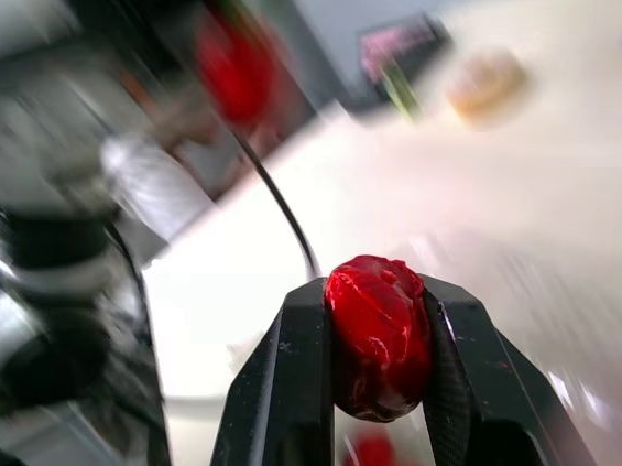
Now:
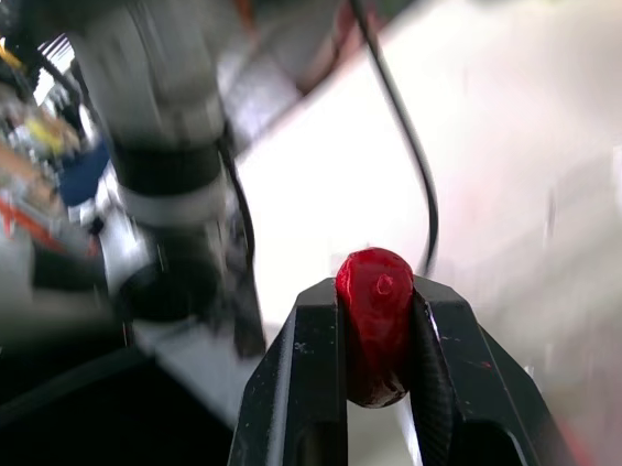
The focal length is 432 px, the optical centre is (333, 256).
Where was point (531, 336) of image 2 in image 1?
hidden
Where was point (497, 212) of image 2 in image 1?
hidden
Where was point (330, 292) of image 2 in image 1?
on the gripper
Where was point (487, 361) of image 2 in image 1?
on the gripper
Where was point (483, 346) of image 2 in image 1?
on the gripper
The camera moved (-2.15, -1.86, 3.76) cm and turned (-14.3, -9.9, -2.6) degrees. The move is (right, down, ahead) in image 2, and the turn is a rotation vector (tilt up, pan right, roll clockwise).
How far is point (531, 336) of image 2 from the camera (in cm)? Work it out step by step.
In image 1: hidden, so can't triangulate
Estimated depth ≈ 23.9 cm
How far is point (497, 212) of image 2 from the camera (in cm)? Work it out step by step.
In image 1: hidden, so can't triangulate
Estimated depth ≈ 30.9 cm
